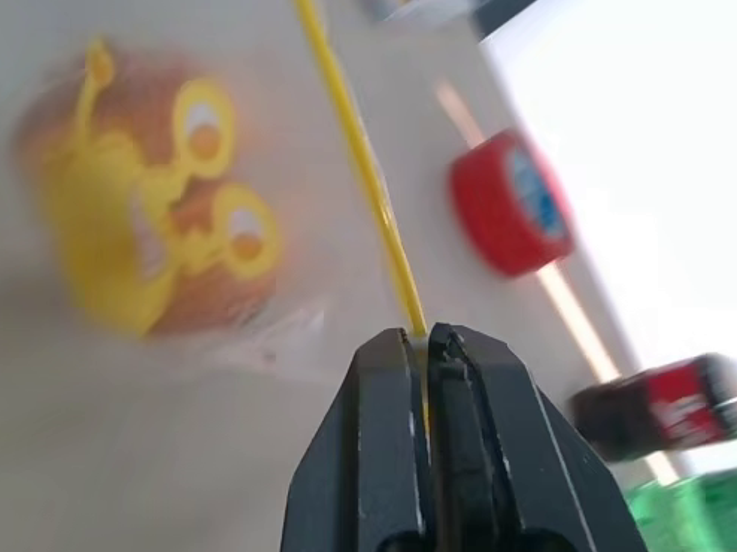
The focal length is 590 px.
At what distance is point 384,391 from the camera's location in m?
0.071

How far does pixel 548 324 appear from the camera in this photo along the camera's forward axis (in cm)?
47.6

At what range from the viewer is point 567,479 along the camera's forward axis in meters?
0.061

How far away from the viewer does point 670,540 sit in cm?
40.1

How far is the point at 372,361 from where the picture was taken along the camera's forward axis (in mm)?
79

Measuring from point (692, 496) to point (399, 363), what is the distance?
40.6 cm

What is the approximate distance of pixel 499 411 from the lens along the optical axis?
67 millimetres

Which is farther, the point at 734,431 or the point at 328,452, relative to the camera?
the point at 734,431

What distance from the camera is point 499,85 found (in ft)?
1.992

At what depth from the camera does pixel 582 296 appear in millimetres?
559

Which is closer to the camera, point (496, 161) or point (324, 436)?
point (324, 436)

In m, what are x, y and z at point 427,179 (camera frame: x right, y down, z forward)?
(0.042, -0.068, 0.420)

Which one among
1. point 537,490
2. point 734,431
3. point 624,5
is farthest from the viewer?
point 624,5

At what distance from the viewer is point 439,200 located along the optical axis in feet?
1.384

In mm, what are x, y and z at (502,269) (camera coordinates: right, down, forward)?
(101, -5, 447)

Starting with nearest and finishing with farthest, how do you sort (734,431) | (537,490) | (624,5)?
(537,490) < (734,431) < (624,5)

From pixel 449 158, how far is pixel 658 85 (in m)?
0.389

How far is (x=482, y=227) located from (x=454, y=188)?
3.8 centimetres

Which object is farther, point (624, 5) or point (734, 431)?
point (624, 5)

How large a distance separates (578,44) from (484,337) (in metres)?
0.762

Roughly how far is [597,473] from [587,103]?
0.760 meters

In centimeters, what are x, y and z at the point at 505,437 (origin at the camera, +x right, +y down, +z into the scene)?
(1.5, 1.8, 6.4)

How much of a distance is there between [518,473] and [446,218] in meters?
0.367
